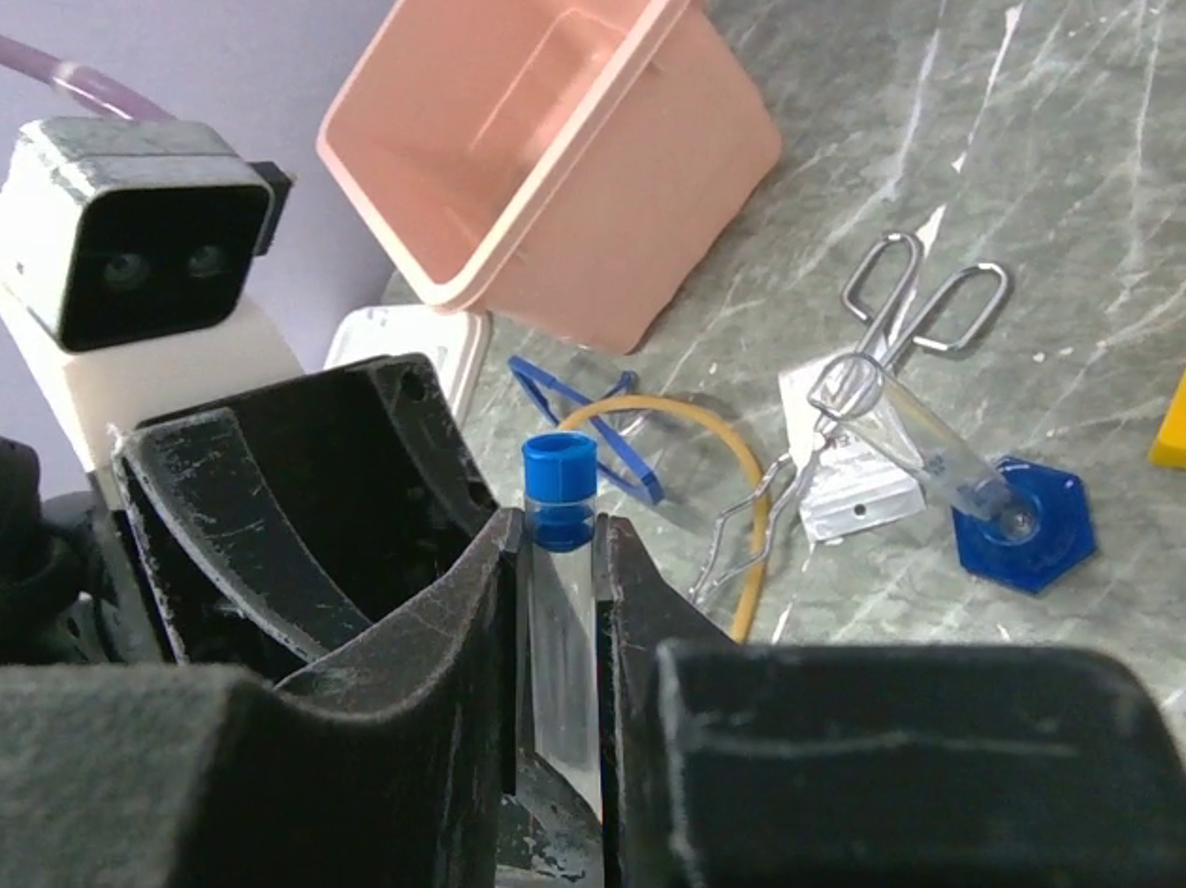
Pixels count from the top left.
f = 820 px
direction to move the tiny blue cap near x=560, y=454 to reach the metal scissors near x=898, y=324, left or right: right
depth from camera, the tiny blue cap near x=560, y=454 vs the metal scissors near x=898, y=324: closer
